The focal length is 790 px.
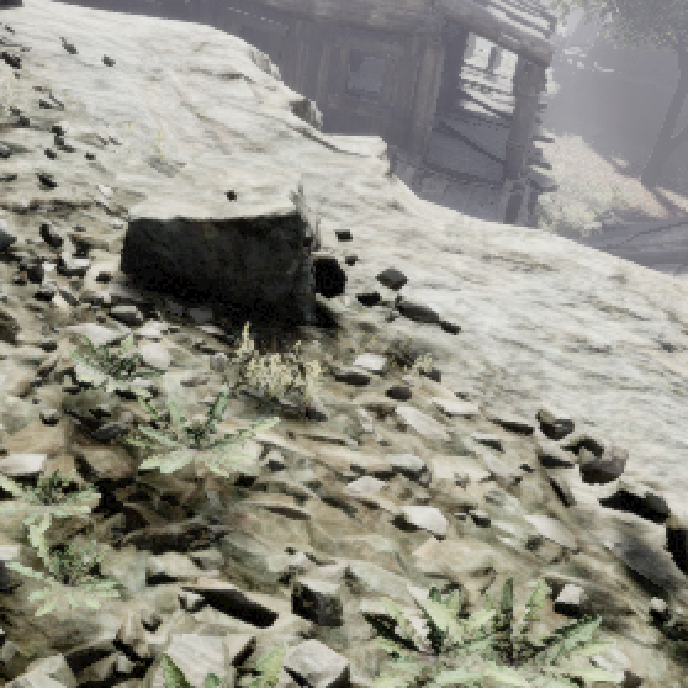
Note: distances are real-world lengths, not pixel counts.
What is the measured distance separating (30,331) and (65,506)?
0.79 metres

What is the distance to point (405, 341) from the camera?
3007 millimetres

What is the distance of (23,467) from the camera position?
5.69 feet

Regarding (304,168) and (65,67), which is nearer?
(304,168)

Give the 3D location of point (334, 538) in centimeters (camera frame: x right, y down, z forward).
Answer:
(-4, 46, 189)

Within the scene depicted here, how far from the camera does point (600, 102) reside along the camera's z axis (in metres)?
37.5

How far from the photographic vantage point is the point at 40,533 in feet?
4.90

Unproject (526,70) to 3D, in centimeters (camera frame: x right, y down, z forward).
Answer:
(335, -524, 1582)

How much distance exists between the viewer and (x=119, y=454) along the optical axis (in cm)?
189

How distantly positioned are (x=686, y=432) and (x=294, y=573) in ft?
5.85

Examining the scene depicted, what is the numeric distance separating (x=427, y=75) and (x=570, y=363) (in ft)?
45.0

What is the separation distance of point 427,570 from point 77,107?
138 inches

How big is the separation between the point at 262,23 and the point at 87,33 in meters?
10.7

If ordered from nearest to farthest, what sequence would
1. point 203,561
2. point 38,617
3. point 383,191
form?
1. point 38,617
2. point 203,561
3. point 383,191

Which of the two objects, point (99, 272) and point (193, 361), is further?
point (99, 272)

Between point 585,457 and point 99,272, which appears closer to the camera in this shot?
point 585,457

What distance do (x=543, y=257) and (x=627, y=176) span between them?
96.1 feet

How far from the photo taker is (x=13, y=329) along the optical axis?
2.19 meters

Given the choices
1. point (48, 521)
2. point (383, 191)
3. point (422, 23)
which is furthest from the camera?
point (422, 23)

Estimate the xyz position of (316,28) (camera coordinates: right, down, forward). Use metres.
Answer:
(-0.64, -6.34, 15.95)

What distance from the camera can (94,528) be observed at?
1.67 meters

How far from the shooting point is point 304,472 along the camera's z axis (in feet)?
6.79

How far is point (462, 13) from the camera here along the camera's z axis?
15337 millimetres
